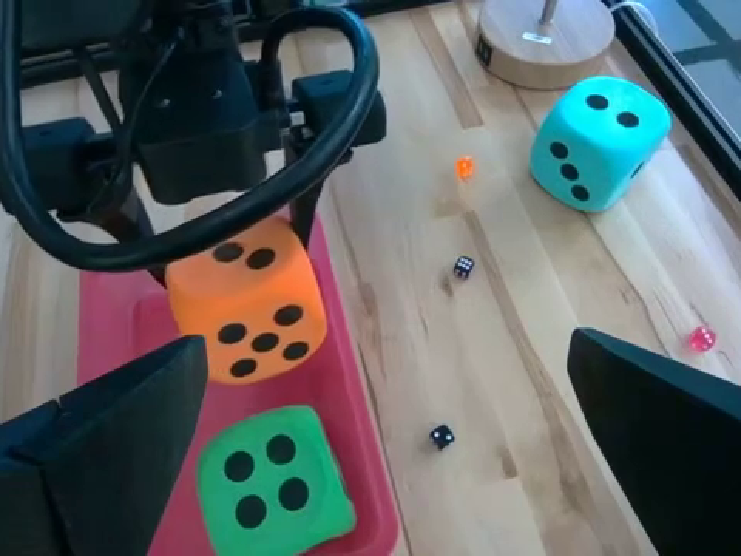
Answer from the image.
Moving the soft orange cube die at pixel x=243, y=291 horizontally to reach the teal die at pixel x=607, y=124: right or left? right
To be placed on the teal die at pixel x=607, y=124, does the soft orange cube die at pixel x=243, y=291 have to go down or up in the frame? up
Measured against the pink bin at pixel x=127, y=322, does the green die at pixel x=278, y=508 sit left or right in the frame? right
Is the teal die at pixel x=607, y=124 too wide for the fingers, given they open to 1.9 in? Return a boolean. true
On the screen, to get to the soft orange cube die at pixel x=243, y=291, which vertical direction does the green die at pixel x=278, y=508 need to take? up
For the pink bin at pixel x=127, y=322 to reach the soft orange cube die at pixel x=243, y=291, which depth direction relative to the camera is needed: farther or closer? closer
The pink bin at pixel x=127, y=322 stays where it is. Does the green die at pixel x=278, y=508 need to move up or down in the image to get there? up
